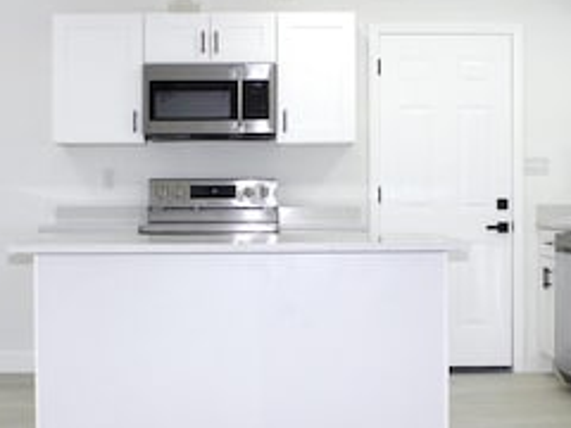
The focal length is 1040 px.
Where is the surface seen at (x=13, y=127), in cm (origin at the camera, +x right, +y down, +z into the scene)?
(-168, -53, 632)

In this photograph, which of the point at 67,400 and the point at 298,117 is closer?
the point at 67,400

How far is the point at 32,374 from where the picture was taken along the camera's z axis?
6.21 metres

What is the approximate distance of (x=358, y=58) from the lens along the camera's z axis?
20.3ft

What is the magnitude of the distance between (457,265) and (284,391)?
8.54 ft

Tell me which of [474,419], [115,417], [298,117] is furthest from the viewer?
[298,117]

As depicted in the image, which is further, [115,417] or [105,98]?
[105,98]

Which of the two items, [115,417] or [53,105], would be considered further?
[53,105]

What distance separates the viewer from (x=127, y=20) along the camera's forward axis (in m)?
5.85

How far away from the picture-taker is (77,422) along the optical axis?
3.87 meters

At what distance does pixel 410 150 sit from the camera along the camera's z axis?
618cm

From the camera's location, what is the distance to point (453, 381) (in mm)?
5928

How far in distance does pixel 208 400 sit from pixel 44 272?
2.56ft

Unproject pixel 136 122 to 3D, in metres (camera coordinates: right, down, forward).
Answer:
(-0.85, -0.52, 5.86)

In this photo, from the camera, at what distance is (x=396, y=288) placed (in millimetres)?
3854

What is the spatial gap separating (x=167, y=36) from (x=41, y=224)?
55.9 inches

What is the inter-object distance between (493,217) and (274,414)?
2.76 metres

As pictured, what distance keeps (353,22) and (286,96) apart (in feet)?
1.86

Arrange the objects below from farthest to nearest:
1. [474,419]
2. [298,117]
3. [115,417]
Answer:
[298,117] > [474,419] > [115,417]

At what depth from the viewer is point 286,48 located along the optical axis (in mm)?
5846

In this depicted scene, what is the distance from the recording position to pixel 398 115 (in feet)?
20.2

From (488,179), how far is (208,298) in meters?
2.83

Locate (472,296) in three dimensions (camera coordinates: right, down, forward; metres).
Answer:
(1.11, 0.49, 6.21)
